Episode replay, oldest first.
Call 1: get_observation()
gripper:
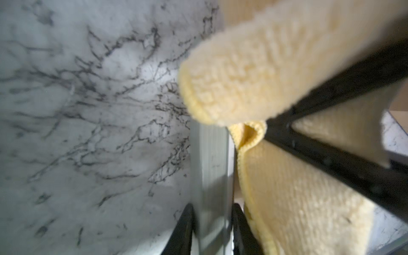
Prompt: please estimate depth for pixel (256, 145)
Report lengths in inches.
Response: 3.2 in

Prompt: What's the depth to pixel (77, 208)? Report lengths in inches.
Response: 2.7 in

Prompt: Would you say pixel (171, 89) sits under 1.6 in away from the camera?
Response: No

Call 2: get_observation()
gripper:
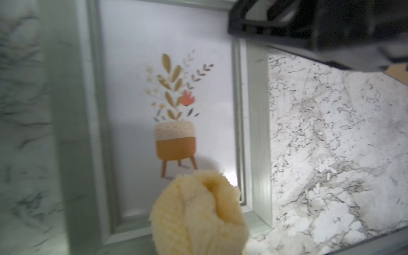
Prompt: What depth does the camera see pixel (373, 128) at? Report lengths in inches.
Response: 6.6 in

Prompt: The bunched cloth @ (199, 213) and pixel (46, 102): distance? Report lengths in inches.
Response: 4.9 in

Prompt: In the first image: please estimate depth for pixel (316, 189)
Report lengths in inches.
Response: 2.5 in

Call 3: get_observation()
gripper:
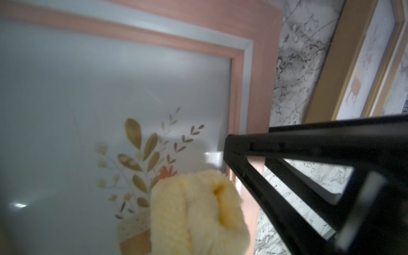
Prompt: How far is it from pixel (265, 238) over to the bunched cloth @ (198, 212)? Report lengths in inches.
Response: 5.2 in

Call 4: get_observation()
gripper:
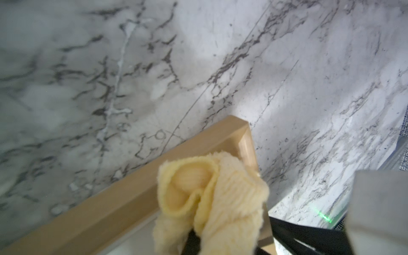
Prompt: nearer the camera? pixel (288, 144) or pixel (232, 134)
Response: Pixel (232, 134)

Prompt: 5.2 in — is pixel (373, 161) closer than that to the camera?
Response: No

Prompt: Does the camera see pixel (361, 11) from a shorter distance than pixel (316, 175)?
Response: Yes

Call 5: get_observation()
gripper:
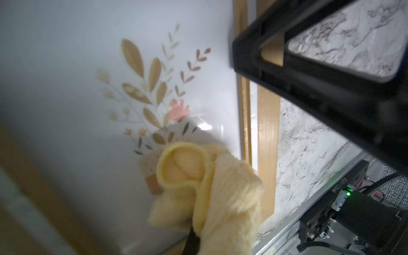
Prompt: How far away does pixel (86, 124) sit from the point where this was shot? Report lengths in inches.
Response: 2.5 in

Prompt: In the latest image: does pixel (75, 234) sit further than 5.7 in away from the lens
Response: No

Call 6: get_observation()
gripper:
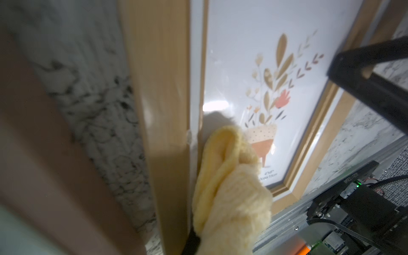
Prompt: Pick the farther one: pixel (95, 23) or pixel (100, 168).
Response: Pixel (100, 168)

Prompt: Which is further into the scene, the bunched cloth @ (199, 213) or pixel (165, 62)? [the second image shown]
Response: Pixel (165, 62)

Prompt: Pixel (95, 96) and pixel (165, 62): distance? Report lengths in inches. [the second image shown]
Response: 2.1 in

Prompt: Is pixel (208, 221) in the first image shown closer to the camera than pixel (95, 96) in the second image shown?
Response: Yes

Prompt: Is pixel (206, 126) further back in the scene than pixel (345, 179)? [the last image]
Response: No

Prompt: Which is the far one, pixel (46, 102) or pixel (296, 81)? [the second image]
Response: Pixel (296, 81)

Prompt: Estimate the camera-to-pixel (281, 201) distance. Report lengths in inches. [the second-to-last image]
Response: 7.0 in

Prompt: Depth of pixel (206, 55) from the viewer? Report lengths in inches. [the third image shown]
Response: 3.4 in

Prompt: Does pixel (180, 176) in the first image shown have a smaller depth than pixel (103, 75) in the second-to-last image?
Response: No

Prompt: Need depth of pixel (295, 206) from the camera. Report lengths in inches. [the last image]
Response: 9.1 in

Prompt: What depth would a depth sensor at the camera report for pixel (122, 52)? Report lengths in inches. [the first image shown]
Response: 2.5 in

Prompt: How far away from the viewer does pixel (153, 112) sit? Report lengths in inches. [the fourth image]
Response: 3.0 in

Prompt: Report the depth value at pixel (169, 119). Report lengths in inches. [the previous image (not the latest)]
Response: 3.0 in

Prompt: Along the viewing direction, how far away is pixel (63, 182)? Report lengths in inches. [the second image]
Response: 3.9 in

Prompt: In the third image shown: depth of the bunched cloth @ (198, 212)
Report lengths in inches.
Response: 2.9 in

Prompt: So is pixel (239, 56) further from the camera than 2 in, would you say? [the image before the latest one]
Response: Yes

